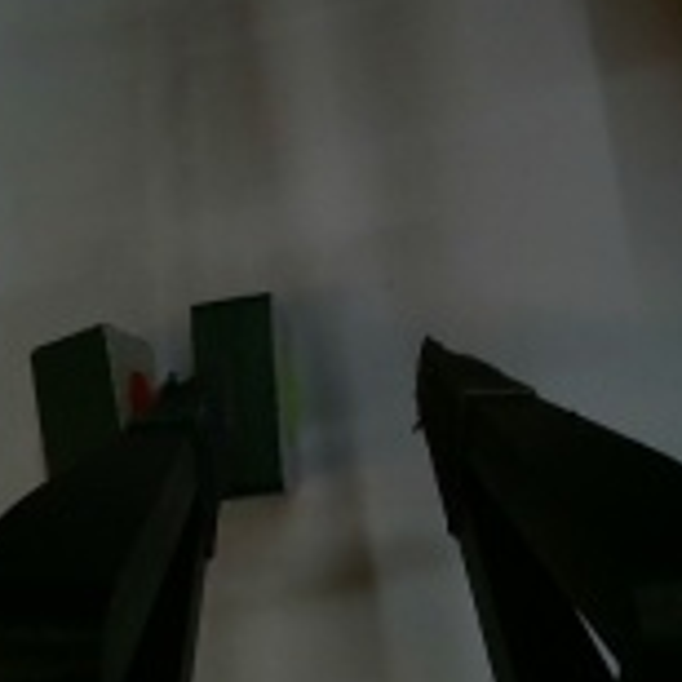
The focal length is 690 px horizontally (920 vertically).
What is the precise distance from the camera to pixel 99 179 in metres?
0.209

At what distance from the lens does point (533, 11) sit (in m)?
0.210

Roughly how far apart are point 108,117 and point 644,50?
163 millimetres

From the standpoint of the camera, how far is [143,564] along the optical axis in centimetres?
8.7

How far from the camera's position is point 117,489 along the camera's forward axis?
92 millimetres

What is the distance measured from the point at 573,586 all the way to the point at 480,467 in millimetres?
31

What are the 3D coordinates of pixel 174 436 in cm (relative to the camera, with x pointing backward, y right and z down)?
(-10.8, -2.6, 1.1)

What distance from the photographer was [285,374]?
181 millimetres

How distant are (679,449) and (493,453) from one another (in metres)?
0.110

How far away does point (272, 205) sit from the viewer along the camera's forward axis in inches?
8.15

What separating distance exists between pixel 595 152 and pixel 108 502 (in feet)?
0.547

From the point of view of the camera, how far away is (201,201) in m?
0.208

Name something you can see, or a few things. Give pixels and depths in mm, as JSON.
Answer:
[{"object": "white cutting board", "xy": [298, 139], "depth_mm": 209}]

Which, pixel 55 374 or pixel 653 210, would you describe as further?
pixel 653 210

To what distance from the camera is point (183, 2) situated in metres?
0.214

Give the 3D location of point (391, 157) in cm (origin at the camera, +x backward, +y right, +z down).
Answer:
(-20.7, 1.5, -4.1)

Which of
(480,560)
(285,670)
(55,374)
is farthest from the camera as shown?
(285,670)

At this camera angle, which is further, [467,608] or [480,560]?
[467,608]
